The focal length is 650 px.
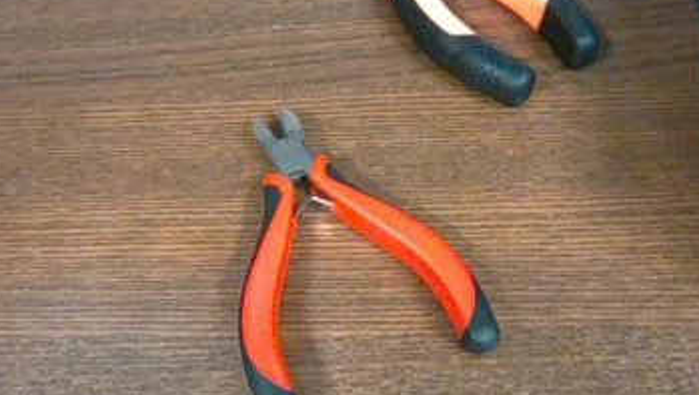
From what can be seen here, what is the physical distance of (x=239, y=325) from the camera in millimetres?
187

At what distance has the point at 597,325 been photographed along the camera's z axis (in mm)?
198

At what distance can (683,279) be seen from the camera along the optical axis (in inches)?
8.09

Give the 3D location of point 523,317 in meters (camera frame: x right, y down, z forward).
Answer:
(0.053, 0.037, 0.199)

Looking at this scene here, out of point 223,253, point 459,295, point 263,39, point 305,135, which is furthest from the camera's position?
point 263,39

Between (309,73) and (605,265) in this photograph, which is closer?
(605,265)

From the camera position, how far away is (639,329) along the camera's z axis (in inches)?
7.74

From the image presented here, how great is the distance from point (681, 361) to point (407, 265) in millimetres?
84

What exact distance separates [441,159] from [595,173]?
0.052m

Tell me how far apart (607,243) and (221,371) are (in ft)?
0.422

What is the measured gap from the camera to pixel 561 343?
0.195 meters

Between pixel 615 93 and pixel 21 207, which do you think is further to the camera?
pixel 615 93

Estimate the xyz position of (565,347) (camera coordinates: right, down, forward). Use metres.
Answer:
(0.064, 0.045, 0.194)

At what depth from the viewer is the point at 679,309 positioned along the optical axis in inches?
7.88

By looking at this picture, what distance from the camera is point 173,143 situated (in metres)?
0.238

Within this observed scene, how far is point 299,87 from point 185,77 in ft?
0.150

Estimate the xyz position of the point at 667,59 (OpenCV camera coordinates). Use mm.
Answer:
(118, -51, 255)

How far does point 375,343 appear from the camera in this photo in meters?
0.195

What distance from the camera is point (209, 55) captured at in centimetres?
26.3

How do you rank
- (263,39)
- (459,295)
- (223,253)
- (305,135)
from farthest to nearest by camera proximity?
(263,39)
(305,135)
(223,253)
(459,295)

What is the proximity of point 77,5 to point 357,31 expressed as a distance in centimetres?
12.3

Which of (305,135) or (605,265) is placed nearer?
(605,265)

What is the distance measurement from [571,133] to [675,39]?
6.4cm
